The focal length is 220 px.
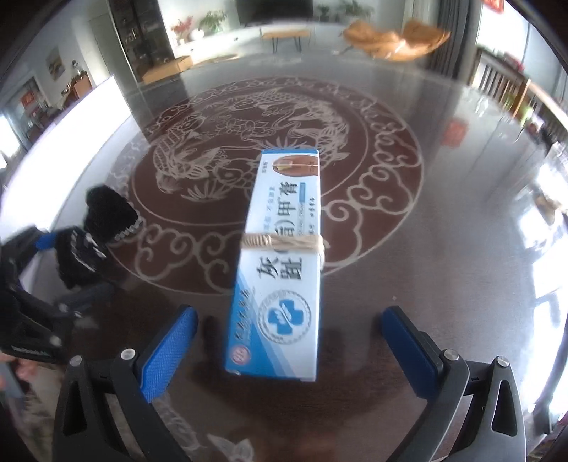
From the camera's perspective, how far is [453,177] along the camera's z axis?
0.502 feet

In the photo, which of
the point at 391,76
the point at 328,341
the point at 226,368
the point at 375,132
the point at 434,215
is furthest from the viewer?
the point at 391,76

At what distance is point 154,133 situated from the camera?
0.23m

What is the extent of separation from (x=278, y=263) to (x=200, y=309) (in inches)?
2.29

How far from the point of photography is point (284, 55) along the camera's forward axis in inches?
13.49

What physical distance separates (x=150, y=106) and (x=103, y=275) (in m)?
0.33

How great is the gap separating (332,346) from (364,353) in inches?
0.72

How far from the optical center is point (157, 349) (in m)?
0.07

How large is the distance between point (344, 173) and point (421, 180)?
6.8 centimetres

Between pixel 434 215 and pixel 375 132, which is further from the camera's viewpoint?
pixel 375 132

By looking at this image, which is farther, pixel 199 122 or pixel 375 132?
pixel 199 122

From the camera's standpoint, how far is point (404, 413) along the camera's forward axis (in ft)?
0.27

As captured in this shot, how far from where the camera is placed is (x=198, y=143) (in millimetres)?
196

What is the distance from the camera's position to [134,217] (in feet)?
0.49

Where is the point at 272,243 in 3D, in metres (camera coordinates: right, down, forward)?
(-0.007, 0.000, 0.108)

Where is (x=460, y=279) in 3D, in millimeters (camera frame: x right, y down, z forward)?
(118, 24, 113)

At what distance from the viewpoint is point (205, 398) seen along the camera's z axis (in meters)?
0.09
